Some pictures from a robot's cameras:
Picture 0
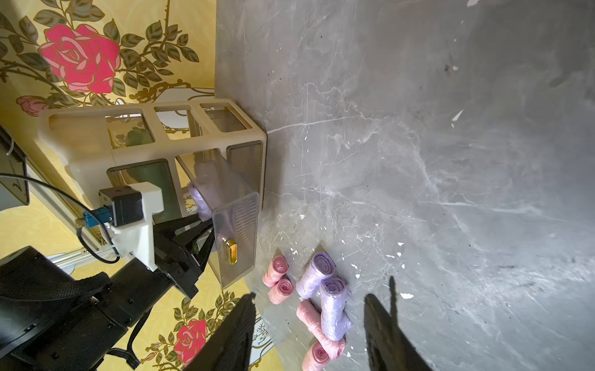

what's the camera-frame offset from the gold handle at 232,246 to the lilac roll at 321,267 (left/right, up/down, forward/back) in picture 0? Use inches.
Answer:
right: 5.1 inches, then down: 1.4 inches, then forward: 1.0 inches
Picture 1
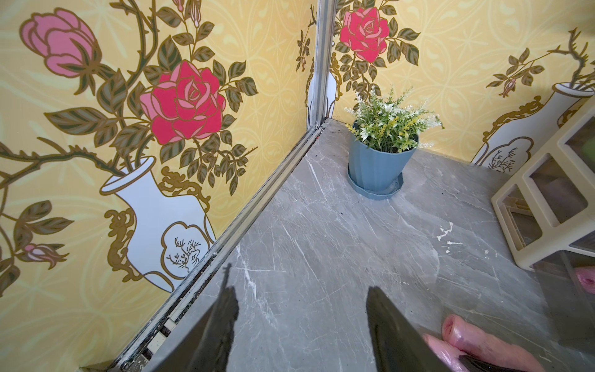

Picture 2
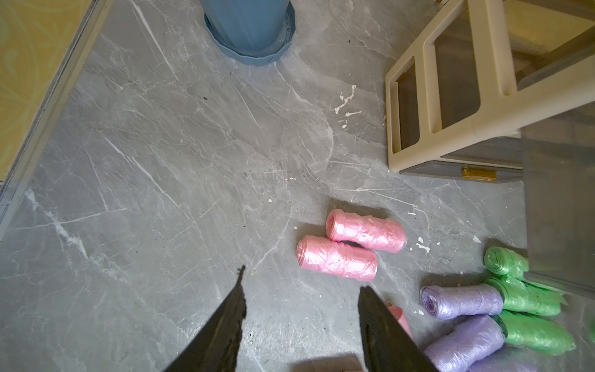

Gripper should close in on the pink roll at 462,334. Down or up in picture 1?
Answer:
down
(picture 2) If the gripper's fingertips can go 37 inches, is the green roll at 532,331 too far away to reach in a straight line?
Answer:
no
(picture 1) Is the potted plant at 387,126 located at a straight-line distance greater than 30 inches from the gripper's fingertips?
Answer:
no
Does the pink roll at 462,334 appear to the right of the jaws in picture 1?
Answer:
yes
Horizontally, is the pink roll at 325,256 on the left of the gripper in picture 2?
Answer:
no
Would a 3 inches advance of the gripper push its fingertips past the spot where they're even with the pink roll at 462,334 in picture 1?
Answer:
no
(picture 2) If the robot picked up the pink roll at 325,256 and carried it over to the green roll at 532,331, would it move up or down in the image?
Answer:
down
